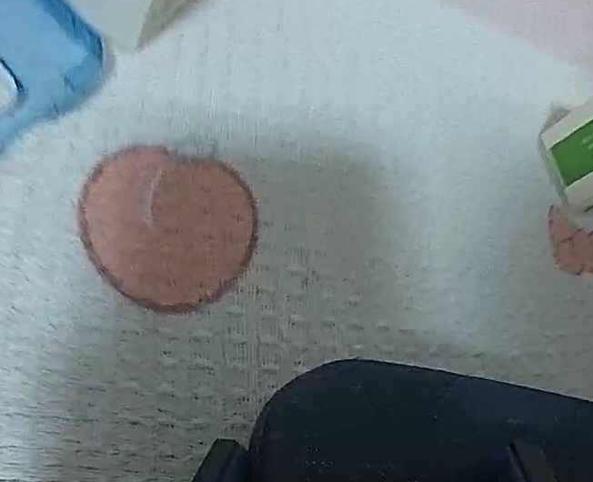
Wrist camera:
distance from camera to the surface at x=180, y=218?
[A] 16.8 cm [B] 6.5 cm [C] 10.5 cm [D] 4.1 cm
A
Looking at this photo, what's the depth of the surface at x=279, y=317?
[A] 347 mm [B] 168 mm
B
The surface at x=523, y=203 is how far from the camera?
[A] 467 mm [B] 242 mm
B
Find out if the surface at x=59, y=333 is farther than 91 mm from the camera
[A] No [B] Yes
B
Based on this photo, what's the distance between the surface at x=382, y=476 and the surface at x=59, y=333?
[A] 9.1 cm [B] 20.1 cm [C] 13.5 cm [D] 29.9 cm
A
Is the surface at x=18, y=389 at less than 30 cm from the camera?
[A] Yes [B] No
A
